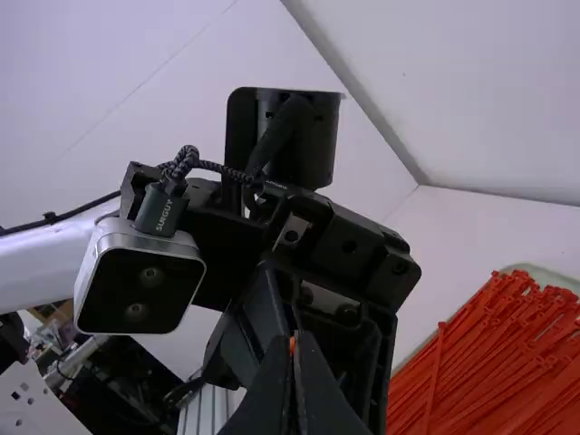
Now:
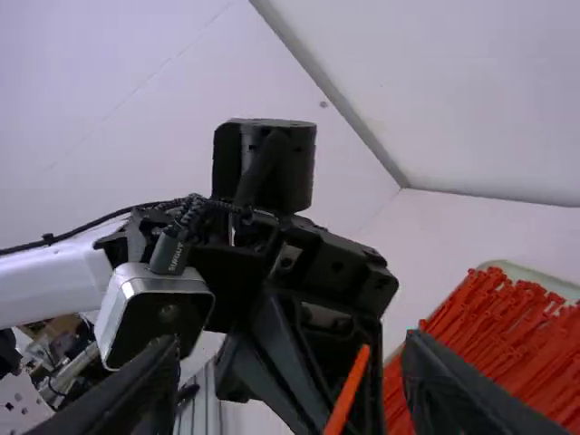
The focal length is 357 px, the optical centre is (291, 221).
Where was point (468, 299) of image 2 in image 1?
[492, 303]
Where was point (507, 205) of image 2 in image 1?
[533, 206]
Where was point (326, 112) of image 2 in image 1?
[345, 104]
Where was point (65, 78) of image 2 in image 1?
[81, 61]
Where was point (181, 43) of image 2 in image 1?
[199, 29]
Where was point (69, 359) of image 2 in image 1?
[77, 344]
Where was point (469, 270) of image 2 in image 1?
[493, 272]
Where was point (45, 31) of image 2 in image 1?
[62, 12]
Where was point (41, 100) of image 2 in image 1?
[56, 83]
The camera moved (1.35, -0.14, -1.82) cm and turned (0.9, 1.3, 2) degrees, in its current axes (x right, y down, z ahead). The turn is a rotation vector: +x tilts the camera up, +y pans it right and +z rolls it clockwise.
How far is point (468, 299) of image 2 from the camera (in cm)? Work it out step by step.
Match in image 1: (492, 303)
Lens distortion: small
With the camera's turn undone = (492, 303) rotated by (-0.9, -1.3, -2) degrees = (485, 301)
Parallax in x = 485 − 468 = 17 px
Pixels from centre = 485 − 291 = 194 px
Depth = (focal length × move right − pixels from centre × move ahead) / parallax = (357 × 1.35 − 194 × (-1.82)) / 17 = (481.95 − (-353.08)) / 17 = 835.03 / 17 = 49.1 cm
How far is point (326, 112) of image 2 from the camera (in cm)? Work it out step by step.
Match in image 1: (345, 104)
Lens distortion: small
With the camera's turn undone = (345, 104) rotated by (-0.9, -1.3, -2) degrees = (333, 109)
Parallax in x = 333 − 326 = 7 px, too small to triangulate
Depth by eye ≈ 88.0 cm
